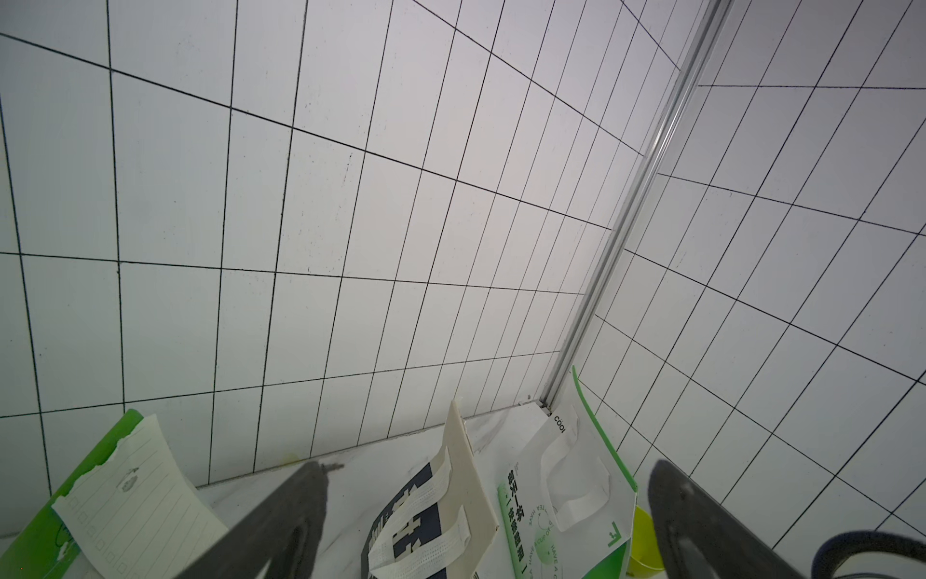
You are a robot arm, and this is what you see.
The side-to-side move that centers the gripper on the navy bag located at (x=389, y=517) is 9.6 cm left.
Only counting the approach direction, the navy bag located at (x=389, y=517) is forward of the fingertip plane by 14.5 cm.
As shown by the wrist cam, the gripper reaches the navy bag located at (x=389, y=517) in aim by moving down.
